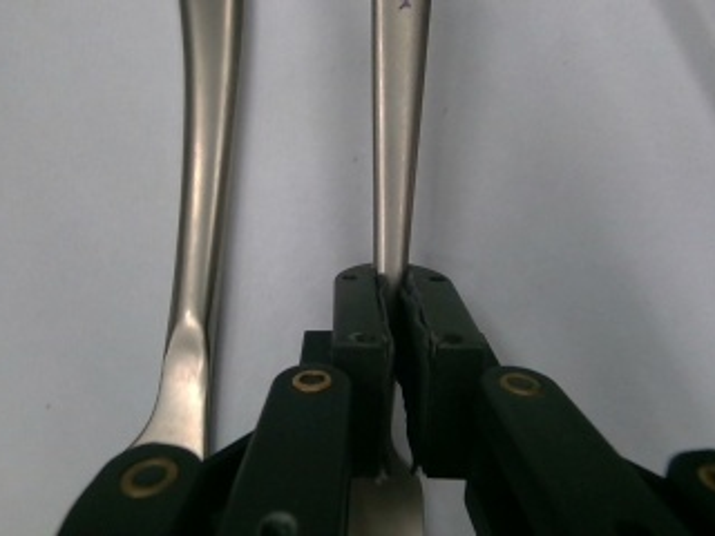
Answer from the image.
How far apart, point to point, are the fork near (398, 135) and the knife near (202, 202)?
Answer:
Approximately 0.052 m.
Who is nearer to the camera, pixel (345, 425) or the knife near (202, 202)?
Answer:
Pixel (345, 425).
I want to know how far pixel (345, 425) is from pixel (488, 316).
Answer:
0.065 m
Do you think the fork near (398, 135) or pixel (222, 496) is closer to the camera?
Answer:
Pixel (222, 496), it seems.
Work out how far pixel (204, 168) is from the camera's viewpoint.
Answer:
Estimated at 0.115 m.
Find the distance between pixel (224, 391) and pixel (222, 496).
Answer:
Around 0.051 m.
